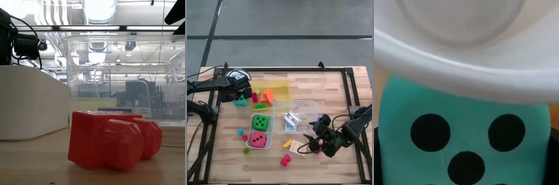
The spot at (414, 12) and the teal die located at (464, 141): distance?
Roughly 11 cm
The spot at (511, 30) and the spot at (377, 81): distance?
Roughly 12 cm
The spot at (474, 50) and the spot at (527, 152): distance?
Roughly 9 cm
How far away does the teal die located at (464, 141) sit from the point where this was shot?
Roughly 7 cm
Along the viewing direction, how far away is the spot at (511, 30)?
Roughly 14 cm
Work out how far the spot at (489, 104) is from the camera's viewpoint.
Roughly 7 cm
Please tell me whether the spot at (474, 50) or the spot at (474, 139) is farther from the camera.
The spot at (474, 50)
